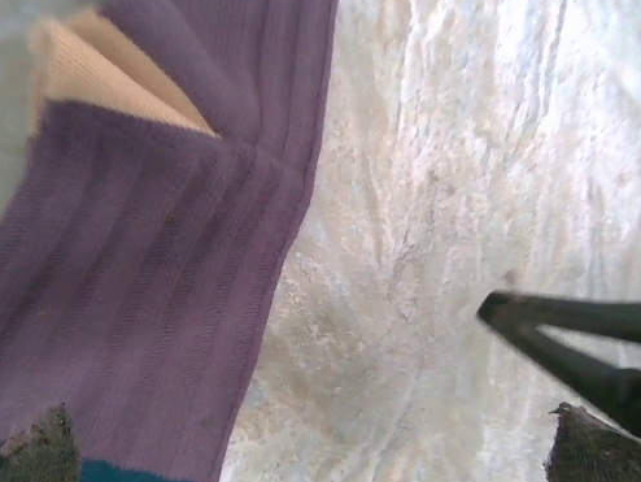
How far away does the point at (77, 79) sit from the point where this was shot? Use mm. Leave out the unit. 116
From where this photo was taken, how far away is the point at (380, 253)? Use mm. Leave out the unit. 215
Need to know how much deeper the point at (380, 370) is than the point at (65, 431). Use mm. Leave out the unit. 123
please estimate depth for the point at (584, 215)
Use mm. Leave out the unit. 314
Tell me how far into the scene the point at (376, 13) sits, measured from the camera. Use mm. Leave out the unit. 221
